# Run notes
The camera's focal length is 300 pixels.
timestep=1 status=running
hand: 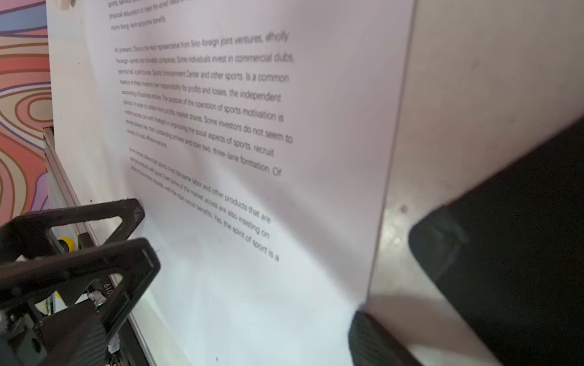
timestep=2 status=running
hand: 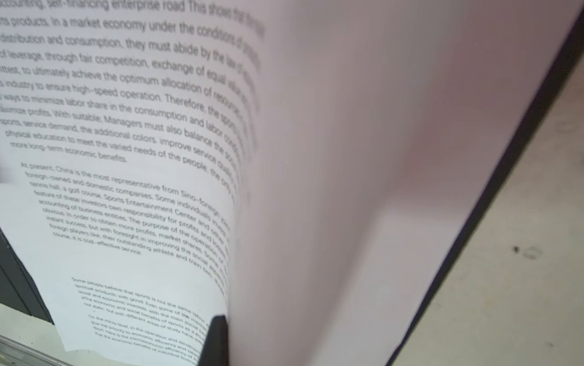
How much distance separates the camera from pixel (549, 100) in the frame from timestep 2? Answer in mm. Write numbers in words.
eighty-seven millimetres
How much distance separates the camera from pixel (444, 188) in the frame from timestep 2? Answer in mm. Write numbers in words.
one hundred three millimetres
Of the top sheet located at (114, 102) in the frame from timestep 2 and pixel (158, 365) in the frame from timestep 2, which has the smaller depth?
the top sheet located at (114, 102) in the frame from timestep 2
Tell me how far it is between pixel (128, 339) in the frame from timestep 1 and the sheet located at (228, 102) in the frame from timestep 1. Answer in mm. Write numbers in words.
two hundred forty millimetres
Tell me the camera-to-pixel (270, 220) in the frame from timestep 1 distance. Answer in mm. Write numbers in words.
one hundred twenty millimetres
